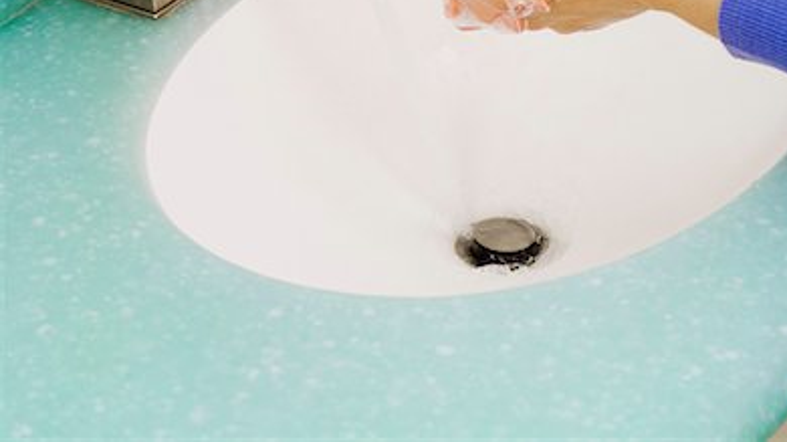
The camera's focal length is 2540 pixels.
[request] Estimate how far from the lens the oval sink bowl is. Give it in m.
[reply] 1.57 m
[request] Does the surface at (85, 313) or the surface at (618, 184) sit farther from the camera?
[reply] the surface at (618, 184)
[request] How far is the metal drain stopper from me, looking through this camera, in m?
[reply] 1.49 m
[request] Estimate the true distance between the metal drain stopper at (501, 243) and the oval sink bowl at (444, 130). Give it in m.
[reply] 0.10 m
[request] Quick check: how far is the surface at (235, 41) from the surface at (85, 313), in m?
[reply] 0.26 m
